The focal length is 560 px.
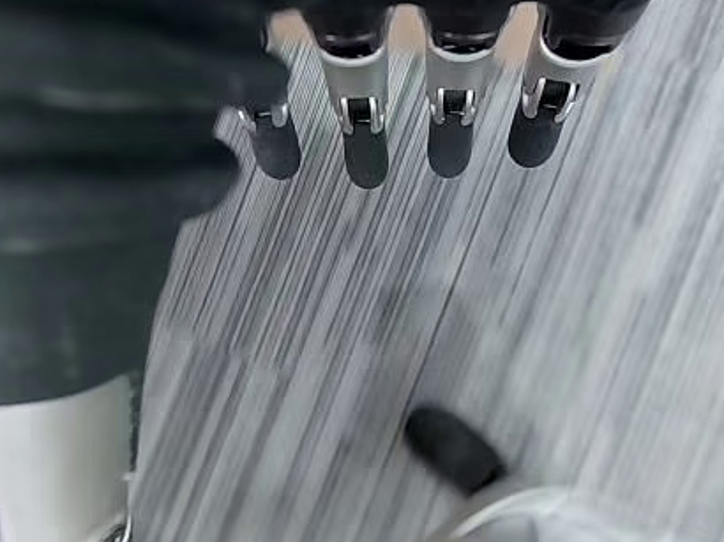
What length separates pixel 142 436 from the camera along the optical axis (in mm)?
634

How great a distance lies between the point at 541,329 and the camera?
589 mm

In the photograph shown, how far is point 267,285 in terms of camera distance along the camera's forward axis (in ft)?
2.082

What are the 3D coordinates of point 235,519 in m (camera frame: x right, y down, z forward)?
(-0.141, 0.279, 0.611)

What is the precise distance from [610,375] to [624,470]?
3.78 inches

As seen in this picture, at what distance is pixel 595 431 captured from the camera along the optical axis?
57.2cm

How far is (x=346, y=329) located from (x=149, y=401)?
0.249 metres

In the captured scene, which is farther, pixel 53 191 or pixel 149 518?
pixel 149 518

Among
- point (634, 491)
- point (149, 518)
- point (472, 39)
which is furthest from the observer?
point (149, 518)

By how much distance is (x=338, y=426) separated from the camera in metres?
0.607

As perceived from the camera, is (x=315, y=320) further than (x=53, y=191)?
Yes

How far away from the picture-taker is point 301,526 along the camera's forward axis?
601 mm

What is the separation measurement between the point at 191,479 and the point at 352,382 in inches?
8.55

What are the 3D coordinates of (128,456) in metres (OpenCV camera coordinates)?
(-0.034, 0.027, 0.079)

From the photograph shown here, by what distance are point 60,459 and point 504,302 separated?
1.846 ft

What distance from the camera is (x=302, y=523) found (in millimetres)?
601

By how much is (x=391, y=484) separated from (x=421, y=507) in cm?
3.9

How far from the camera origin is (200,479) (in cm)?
62.0

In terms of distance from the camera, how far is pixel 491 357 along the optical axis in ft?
1.945

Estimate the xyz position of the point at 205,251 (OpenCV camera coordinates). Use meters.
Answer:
(-0.183, -0.023, 0.649)

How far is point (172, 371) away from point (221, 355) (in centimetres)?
6.3

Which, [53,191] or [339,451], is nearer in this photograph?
[53,191]

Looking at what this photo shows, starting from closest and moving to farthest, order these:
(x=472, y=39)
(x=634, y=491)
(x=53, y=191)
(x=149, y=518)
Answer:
(x=53, y=191)
(x=472, y=39)
(x=634, y=491)
(x=149, y=518)
